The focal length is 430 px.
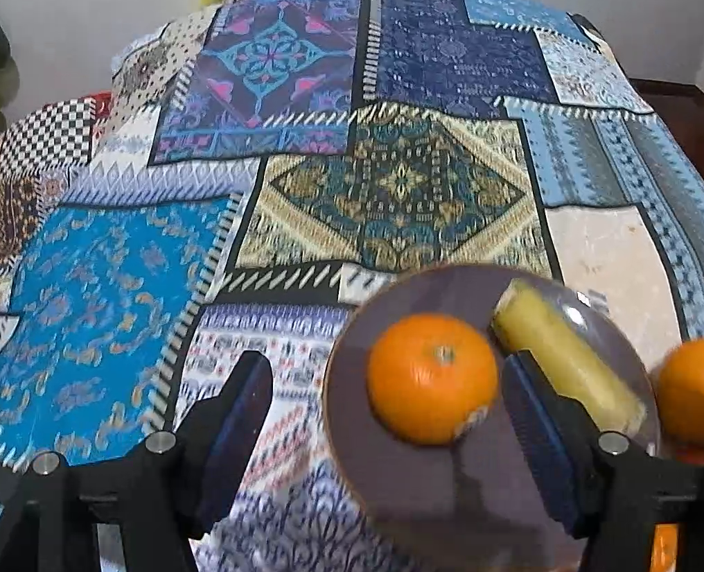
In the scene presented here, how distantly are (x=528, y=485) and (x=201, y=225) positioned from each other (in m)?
0.294

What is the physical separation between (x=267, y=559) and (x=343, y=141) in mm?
322

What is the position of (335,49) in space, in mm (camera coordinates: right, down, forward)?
(-22, -249, 403)

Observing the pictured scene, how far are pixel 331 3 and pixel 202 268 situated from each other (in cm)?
35.4

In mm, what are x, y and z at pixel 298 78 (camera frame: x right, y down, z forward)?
(-58, -210, 397)

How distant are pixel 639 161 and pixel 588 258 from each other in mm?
147

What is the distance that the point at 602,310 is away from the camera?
0.261m

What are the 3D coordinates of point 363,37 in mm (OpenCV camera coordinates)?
(8, -265, 403)

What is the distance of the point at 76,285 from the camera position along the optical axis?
29.2cm

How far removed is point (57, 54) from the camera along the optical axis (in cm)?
99.0

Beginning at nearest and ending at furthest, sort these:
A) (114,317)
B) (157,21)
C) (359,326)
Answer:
(359,326), (114,317), (157,21)

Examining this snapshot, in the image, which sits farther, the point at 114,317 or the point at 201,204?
the point at 201,204

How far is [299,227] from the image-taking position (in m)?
0.305

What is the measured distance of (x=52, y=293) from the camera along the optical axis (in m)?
0.292

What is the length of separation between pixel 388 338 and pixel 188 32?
1.628ft

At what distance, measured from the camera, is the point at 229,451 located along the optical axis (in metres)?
0.081

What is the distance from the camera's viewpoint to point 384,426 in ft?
0.684

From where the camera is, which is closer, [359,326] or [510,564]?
[510,564]

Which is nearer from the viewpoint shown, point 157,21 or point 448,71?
point 448,71

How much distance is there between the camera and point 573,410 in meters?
0.084

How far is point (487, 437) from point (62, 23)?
150.3 centimetres

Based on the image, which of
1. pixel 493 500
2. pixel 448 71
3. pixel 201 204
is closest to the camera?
pixel 493 500

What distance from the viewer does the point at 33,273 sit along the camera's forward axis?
324 millimetres
